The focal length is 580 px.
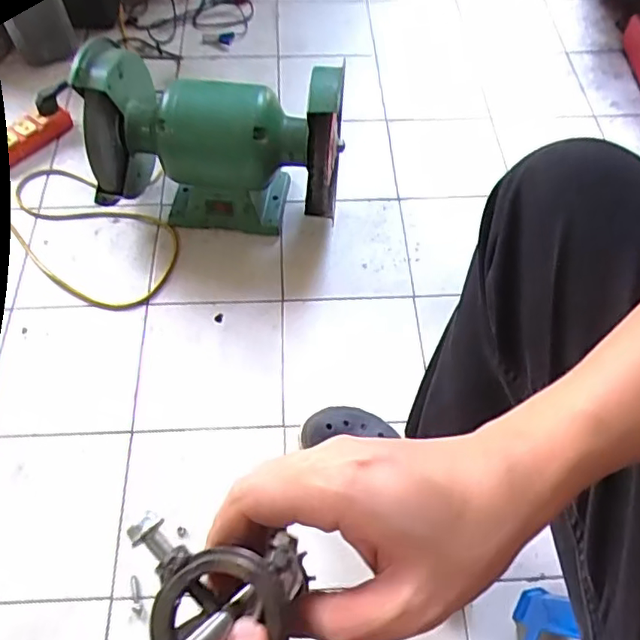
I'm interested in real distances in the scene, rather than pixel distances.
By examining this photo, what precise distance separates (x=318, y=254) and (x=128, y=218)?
322mm

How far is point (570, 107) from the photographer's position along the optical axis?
4.079 ft

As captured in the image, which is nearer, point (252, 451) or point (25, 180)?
point (252, 451)

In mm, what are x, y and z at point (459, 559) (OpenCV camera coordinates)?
(50, 87, 211)

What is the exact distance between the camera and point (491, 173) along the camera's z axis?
123.9 centimetres

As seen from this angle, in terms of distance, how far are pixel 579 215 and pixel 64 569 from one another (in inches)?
25.81

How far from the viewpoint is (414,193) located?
4.308 ft

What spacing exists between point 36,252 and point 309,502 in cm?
85.5

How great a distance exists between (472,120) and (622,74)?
1.186 ft

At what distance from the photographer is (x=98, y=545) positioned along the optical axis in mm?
685

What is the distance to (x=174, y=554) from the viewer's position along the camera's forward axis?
0.217 m

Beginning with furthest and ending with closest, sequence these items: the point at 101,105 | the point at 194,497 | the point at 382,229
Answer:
the point at 382,229, the point at 101,105, the point at 194,497

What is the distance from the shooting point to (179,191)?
952mm

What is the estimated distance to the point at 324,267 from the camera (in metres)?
0.900

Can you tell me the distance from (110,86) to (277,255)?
0.331 meters

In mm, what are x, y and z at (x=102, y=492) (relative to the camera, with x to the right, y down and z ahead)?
(-269, 213, 719)

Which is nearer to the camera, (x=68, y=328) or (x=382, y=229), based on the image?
(x=68, y=328)

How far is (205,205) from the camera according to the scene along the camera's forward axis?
90.2 cm

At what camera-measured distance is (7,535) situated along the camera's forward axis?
2.275 feet

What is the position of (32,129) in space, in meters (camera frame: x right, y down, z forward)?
(-0.504, -0.334, 1.020)

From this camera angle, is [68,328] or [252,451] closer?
[252,451]

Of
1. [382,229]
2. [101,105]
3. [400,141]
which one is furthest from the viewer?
[400,141]

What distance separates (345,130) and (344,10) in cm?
36.1
